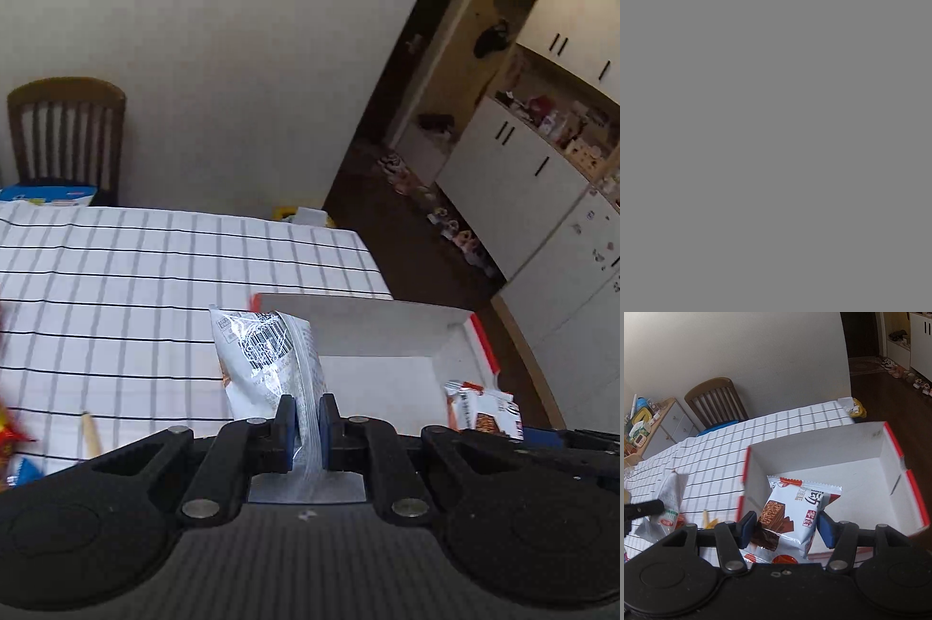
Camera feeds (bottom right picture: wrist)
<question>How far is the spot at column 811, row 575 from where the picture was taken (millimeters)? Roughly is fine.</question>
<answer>51 mm, roughly.</answer>
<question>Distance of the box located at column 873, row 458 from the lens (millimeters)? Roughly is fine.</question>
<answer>Roughly 358 mm.</answer>
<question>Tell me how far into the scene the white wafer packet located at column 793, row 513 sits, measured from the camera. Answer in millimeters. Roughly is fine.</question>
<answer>I'd estimate 132 mm.</answer>
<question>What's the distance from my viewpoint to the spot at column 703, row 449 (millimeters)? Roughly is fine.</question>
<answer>I'd say 592 mm.</answer>
